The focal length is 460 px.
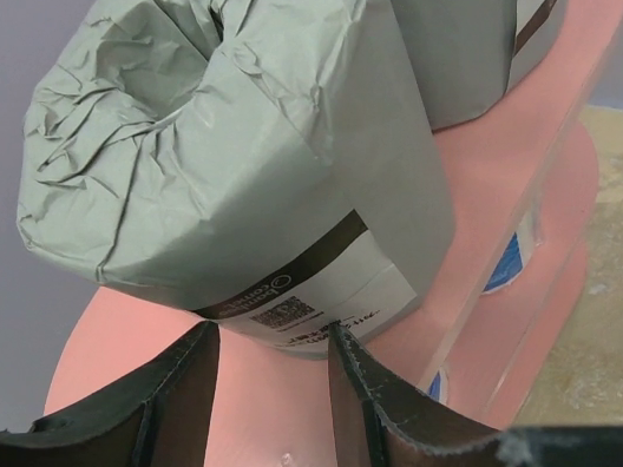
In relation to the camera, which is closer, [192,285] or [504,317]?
[192,285]

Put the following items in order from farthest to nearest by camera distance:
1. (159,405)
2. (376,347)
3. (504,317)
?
1. (504,317)
2. (376,347)
3. (159,405)

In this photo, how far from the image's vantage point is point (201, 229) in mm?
89

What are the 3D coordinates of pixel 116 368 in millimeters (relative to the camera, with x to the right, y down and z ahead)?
(-100, 69, 227)

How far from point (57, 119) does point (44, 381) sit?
1.003 feet

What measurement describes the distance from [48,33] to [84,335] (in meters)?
0.183

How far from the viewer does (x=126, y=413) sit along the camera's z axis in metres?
0.074

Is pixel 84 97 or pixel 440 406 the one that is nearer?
pixel 440 406

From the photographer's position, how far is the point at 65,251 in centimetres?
9.9

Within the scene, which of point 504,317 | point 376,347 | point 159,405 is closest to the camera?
point 159,405

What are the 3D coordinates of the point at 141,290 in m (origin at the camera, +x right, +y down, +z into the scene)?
(-0.038, 0.013, 0.101)

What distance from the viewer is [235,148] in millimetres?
89

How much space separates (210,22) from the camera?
115 millimetres

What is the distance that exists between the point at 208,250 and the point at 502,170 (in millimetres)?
132

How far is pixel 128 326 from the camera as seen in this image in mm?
236

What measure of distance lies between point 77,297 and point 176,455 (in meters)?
0.295

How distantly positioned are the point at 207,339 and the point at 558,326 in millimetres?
427

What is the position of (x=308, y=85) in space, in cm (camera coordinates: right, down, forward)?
(-0.1, -2.8, 8.8)

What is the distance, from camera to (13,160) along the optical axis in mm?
283

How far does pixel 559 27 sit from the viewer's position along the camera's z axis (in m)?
0.186

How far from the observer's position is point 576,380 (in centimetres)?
44.5

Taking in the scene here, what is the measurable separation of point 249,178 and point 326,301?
0.175 ft

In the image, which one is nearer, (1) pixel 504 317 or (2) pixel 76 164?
(2) pixel 76 164
